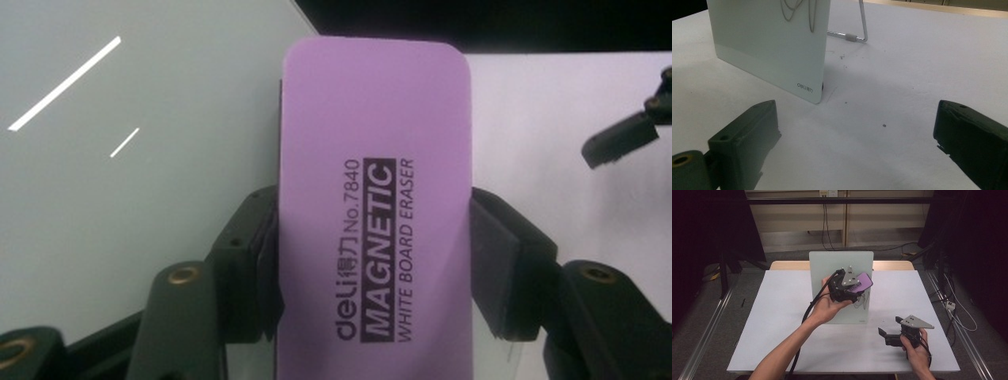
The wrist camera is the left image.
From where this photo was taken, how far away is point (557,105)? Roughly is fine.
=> 34 cm
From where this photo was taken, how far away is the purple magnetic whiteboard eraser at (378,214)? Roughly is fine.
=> 8 cm
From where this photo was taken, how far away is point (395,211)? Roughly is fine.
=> 8 cm
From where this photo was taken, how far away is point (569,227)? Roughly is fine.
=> 27 cm
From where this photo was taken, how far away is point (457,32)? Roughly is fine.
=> 47 cm
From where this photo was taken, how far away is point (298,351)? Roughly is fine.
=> 8 cm
